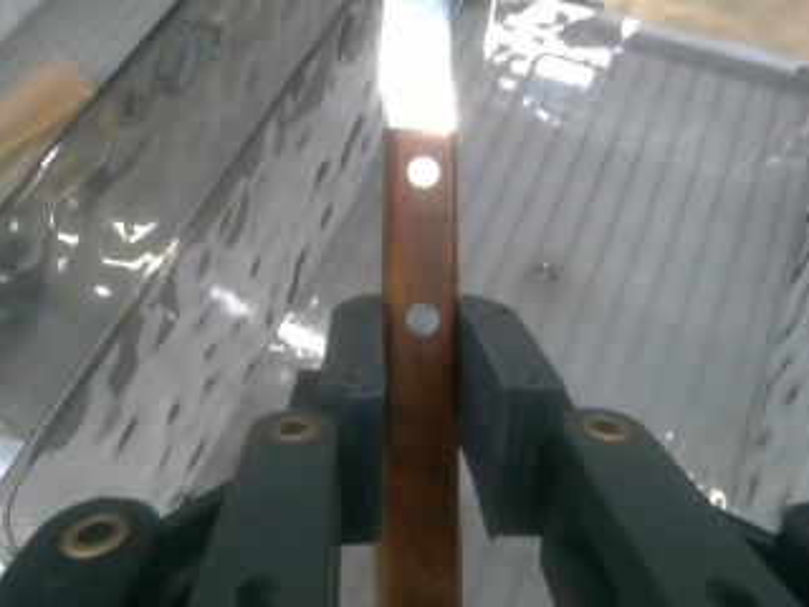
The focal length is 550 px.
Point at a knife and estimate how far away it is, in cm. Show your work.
Location: (418, 550)
Edge pixels: (385, 303), (456, 303)
Apparent size = 456 - 385 = 71 px
True size ≈ 1.1 cm
Distance = focal length × true size / apparent size = 550 × 1.1 / 71 = 8.5 cm
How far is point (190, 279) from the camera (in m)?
0.127
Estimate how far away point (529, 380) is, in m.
0.069
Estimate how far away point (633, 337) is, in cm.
18.1
